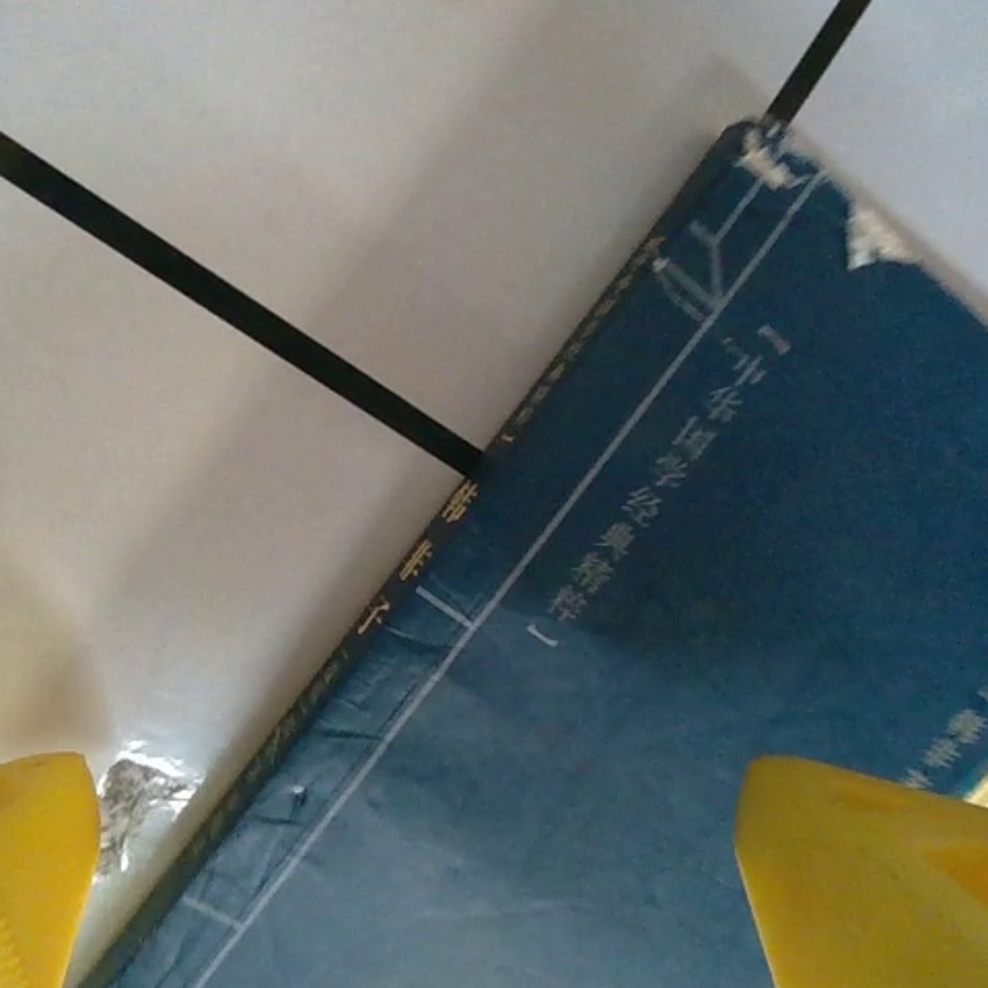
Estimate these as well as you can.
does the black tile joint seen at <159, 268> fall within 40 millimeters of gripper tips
Nope
